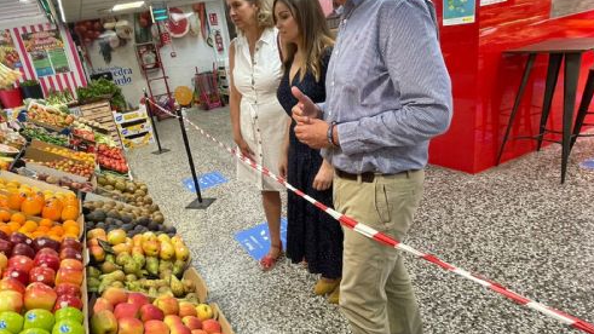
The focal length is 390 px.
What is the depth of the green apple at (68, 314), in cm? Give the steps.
Opposite edges: (54, 314), (83, 315)
Physical span: about 11.0 cm
Apparent span = sqrt((83 - 54)^2 + (315 - 314)^2) = 29 px
Distance from the camera = focal length * physical span / apparent span = 390 * 11.0 / 29 = 147.9 cm
